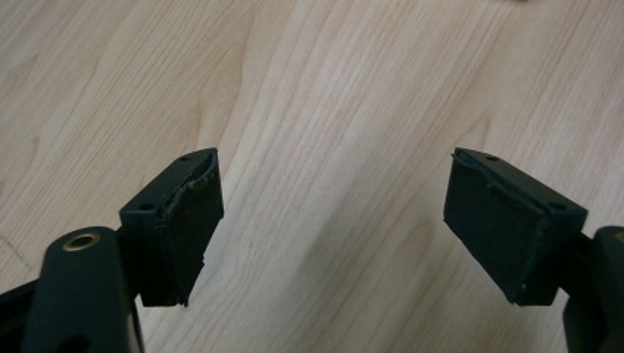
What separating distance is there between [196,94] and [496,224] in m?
0.16

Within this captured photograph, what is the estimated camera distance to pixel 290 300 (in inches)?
4.91

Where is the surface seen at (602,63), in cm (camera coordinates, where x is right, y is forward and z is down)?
(11.1, 12.1, -4.3)

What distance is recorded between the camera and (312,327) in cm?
11.9

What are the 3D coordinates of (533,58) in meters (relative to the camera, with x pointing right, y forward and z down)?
(0.091, 0.130, -0.049)

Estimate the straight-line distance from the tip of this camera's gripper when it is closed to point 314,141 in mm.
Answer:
39

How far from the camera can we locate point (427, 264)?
0.12 m

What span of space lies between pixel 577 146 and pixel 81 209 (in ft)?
0.75

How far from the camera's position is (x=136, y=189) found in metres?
0.17

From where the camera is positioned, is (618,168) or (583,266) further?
(618,168)

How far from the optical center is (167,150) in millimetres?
168

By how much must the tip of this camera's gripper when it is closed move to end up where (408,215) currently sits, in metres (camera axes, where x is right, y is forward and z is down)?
(0.032, 0.015, 0.020)

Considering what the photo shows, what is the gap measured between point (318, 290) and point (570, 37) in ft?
0.47

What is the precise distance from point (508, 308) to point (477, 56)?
3.96 inches

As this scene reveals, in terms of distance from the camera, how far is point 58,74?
0.22 meters

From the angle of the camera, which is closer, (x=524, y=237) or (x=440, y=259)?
(x=524, y=237)

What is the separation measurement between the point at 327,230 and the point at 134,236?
77 millimetres

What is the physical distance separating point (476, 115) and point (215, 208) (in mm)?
106

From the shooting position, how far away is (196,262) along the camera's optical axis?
3.24 inches

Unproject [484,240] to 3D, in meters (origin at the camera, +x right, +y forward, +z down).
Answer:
(0.045, 0.082, 0.017)

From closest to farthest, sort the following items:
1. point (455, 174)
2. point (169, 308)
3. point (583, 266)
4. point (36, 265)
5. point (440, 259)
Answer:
point (583, 266)
point (455, 174)
point (440, 259)
point (169, 308)
point (36, 265)

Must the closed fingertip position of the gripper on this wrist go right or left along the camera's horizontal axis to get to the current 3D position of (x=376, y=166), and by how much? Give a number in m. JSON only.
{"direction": "right", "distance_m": 0.022}

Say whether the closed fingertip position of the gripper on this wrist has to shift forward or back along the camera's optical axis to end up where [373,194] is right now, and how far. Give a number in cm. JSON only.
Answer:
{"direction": "forward", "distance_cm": 2.2}

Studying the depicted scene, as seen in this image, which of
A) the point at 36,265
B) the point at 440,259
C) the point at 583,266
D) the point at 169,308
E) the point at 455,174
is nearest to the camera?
the point at 583,266

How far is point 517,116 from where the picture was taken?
0.12 metres

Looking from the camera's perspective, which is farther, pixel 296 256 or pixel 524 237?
pixel 296 256

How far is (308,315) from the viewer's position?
0.12 meters
